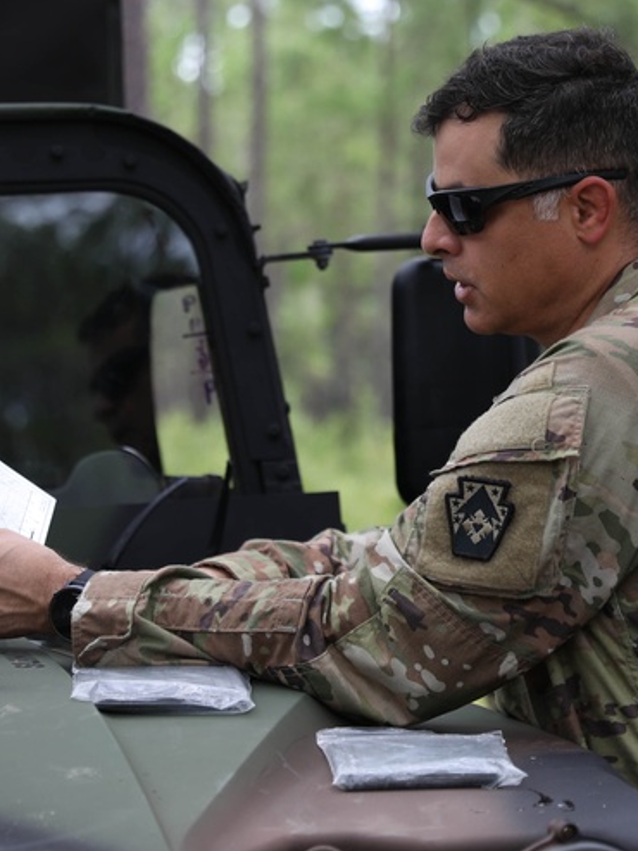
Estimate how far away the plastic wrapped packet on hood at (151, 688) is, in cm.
208.8
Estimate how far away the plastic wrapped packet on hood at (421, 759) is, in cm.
194.5
